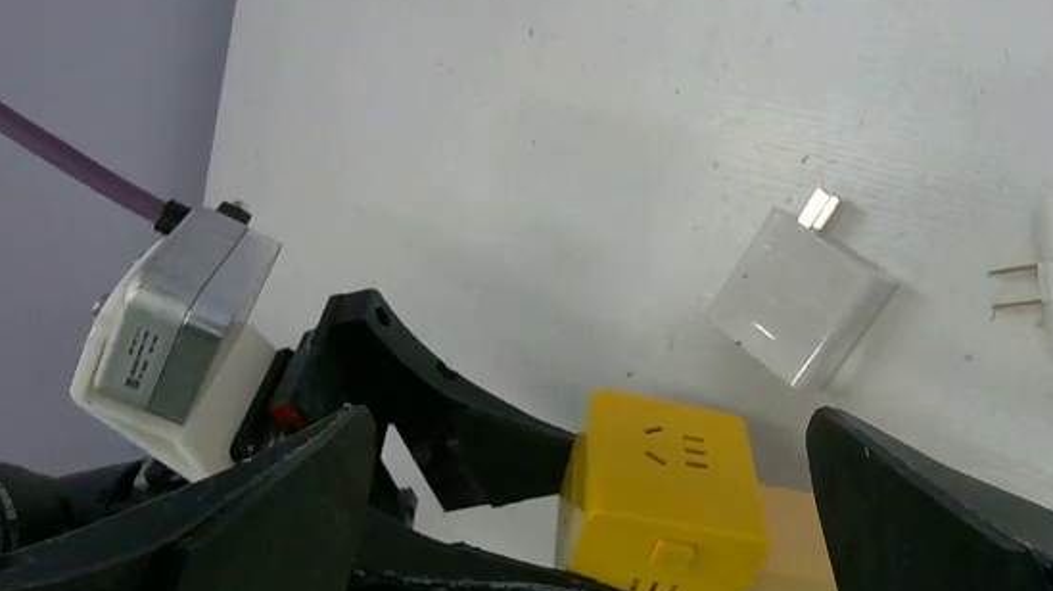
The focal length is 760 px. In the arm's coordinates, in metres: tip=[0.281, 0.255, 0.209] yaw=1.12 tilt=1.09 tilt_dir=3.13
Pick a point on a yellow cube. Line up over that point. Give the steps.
Yellow cube: at (660, 497)
Going straight down, the gripper lands at: (903, 402)
Gap right in the image ≈ -0.038 m
Gap up in the image ≈ -0.027 m
Image right, in the arm's axes = (cos(yaw), sin(yaw)) = (cos(1.12), sin(1.12)) = (0.436, 0.900)
Image up, in the arm's axes = (-sin(yaw), cos(yaw)) = (-0.900, 0.436)
Move = gap right × image right + gap up × image up = -0.038 × (0.436, 0.900) + (-0.027) × (-0.900, 0.436) = (0.008, -0.046) m
New position = tip + move = (0.281, 0.255) + (0.008, -0.046) = (0.289, 0.209) m
Distance to move = √(0.008² + (-0.046)²) = 0.047 m
Lined up already (within 0.02 m)? 0.047 ≥ 0.02, so no
